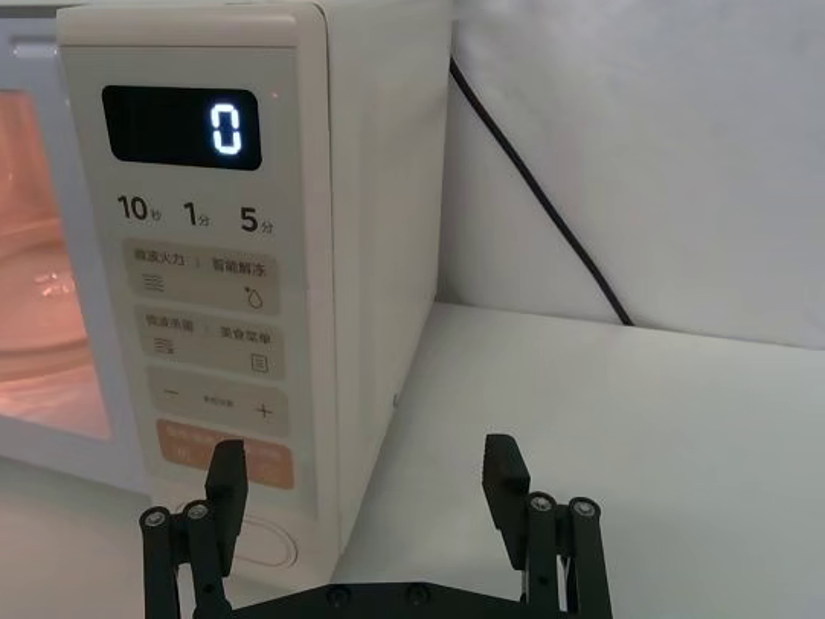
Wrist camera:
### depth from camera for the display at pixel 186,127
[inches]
7.1 in

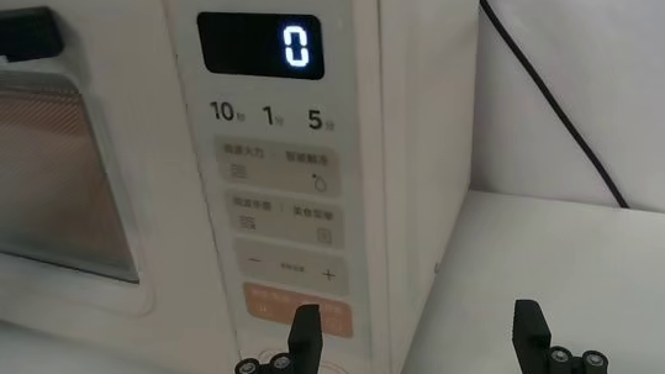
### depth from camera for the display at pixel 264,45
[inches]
7.2 in

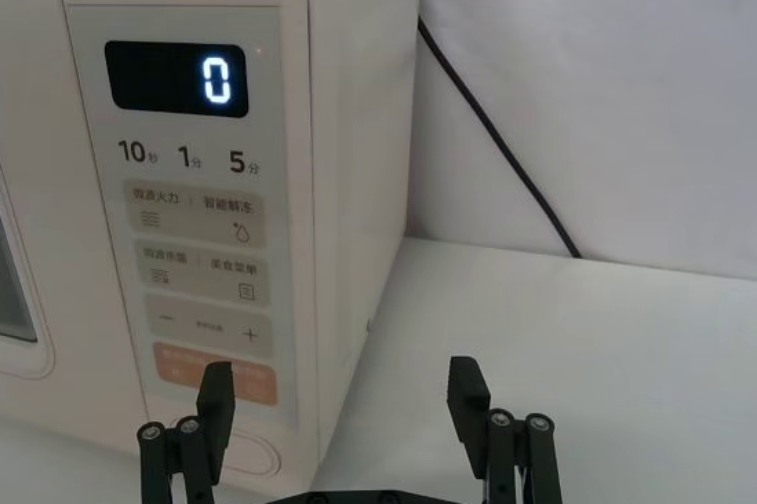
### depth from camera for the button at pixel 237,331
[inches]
8.8 in

